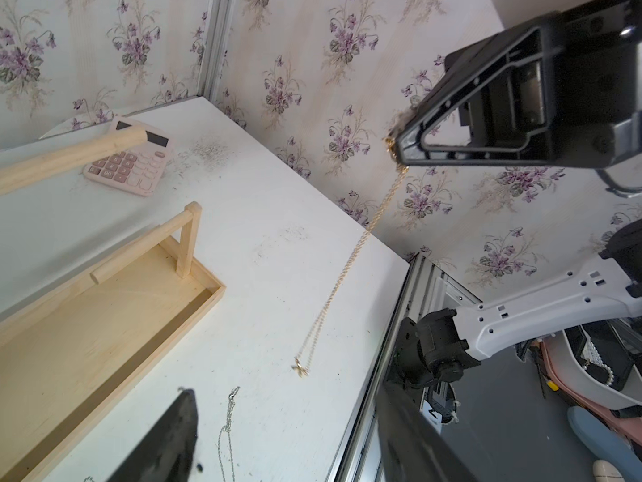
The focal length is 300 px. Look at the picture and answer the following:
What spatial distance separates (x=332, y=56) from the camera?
0.677m

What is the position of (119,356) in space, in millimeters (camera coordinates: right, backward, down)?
(-265, -373, 140)

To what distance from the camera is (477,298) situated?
2.693ft

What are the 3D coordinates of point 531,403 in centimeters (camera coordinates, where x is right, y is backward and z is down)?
(42.9, -67.9, 31.4)

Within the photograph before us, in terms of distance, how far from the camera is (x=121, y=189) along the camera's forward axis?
51.2 cm

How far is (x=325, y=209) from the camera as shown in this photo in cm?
75.2

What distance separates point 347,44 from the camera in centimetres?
65.2

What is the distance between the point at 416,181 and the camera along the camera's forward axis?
2.423ft

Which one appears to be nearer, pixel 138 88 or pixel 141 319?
pixel 141 319

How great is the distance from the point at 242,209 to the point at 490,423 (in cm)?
60.9

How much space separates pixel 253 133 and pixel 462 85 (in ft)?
2.579

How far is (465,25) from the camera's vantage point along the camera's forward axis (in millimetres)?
563

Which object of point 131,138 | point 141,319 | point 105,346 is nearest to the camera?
point 131,138

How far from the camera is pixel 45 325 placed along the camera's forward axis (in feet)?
1.153

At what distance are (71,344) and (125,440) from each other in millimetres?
130

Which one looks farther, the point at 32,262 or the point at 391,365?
the point at 391,365

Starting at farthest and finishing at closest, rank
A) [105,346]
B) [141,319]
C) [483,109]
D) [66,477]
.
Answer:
[141,319], [105,346], [66,477], [483,109]

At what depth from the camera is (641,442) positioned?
0.726m

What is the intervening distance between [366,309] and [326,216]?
0.753 feet

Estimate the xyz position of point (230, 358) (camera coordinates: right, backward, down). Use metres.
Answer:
(-0.137, -0.442, 0.162)

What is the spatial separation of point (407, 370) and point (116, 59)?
797 millimetres

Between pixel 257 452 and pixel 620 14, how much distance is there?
48.0cm

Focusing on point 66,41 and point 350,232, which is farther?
point 350,232
